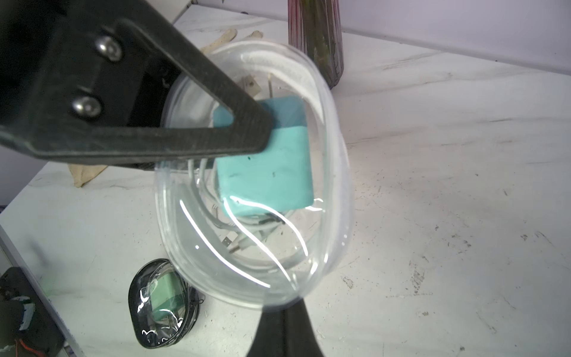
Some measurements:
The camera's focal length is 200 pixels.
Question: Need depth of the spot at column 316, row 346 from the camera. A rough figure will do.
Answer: About 6 centimeters.

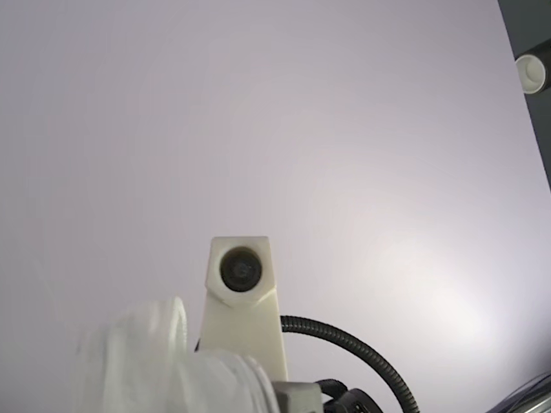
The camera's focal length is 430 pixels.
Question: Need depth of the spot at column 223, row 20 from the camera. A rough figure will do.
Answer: About 64 centimeters.

